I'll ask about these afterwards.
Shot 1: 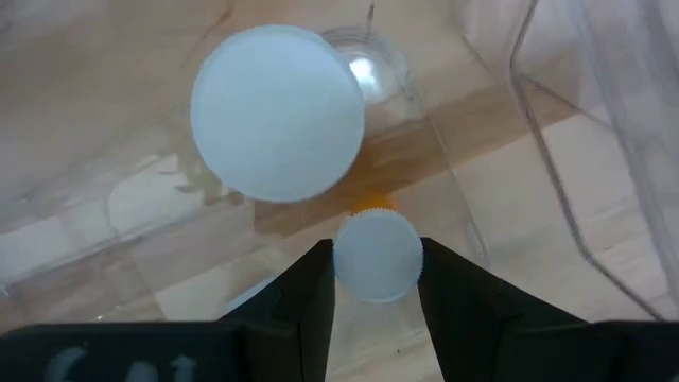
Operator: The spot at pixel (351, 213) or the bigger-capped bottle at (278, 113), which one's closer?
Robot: The bigger-capped bottle at (278, 113) is nearer the lens.
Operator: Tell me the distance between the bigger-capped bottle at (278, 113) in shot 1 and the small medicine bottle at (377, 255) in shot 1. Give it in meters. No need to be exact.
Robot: Around 0.05 m.
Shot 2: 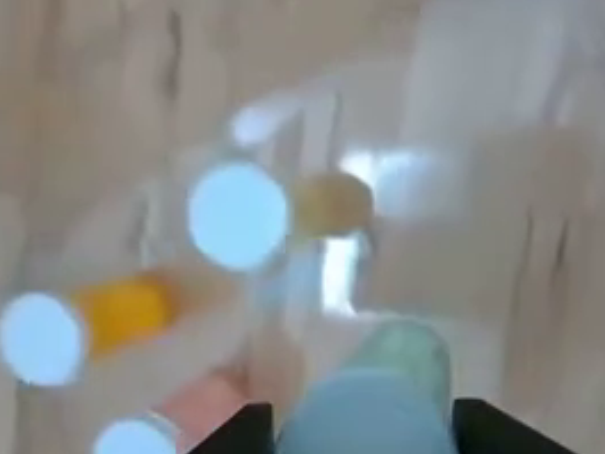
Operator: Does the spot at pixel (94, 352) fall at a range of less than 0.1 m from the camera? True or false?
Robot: false
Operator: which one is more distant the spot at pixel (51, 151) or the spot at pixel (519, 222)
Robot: The spot at pixel (51, 151) is farther.
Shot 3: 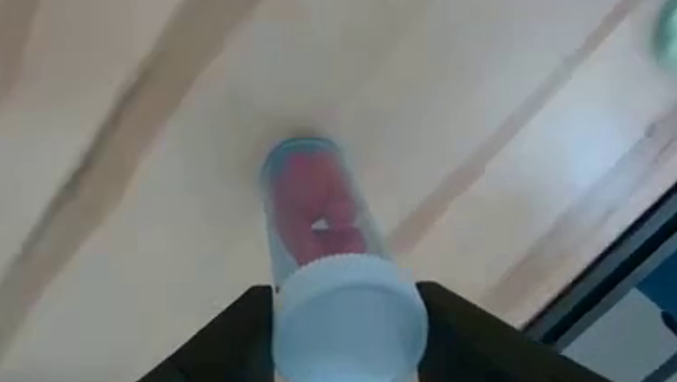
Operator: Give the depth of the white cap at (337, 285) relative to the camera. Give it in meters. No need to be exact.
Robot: Looks like 0.09 m.
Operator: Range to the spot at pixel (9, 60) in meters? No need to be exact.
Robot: 0.12 m, roughly.
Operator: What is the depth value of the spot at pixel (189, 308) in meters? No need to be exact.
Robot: The camera is 0.16 m from the spot at pixel (189, 308).
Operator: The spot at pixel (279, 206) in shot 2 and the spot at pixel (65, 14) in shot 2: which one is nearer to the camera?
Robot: The spot at pixel (279, 206) in shot 2 is nearer the lens.
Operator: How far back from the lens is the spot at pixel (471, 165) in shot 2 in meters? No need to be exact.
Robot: 0.24 m, roughly.
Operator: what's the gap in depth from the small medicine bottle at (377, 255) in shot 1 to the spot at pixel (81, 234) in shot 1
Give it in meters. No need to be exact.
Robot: Around 0.07 m, I think.
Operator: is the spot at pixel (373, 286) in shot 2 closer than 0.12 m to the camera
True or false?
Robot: false
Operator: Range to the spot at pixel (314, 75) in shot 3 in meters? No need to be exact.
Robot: The camera is 0.14 m from the spot at pixel (314, 75) in shot 3.
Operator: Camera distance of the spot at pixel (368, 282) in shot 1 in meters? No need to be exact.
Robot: The spot at pixel (368, 282) in shot 1 sits about 0.10 m away.
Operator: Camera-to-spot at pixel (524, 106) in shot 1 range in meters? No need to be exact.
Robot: Around 0.15 m.
